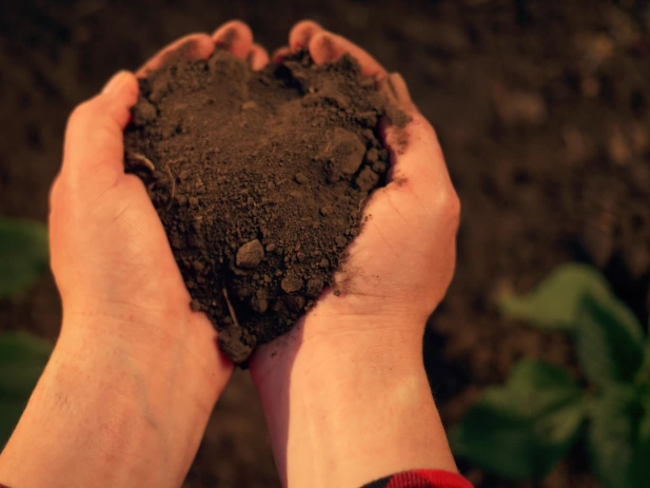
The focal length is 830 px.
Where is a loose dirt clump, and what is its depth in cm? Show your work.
Pixel: (258, 182)
Opposite edges: (241, 362), (264, 69)
Size in the image = sqrt((264 - 241)**2 + (362 - 69)**2) = 294 px
Physical size ~ 14.8 cm
Depth = focal length * physical size / size in the image = 830 * 14.8 / 294 = 41.8 cm
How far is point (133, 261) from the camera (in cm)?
40.6
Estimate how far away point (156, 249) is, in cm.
41.0
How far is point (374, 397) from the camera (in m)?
0.404
